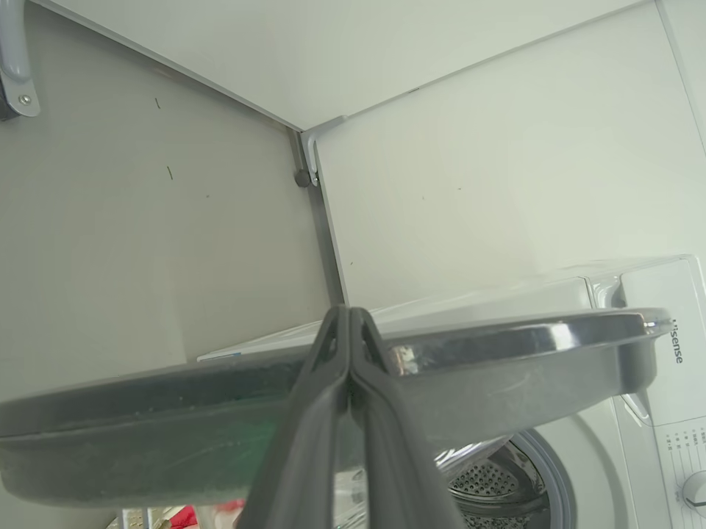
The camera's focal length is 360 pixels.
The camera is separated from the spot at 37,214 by 52 centimeters.
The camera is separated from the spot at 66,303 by 53 centimeters.
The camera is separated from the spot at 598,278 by 43 centimeters.
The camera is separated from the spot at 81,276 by 56 centimeters.
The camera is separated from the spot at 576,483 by 44 centimeters.
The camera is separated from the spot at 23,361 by 46 centimeters.
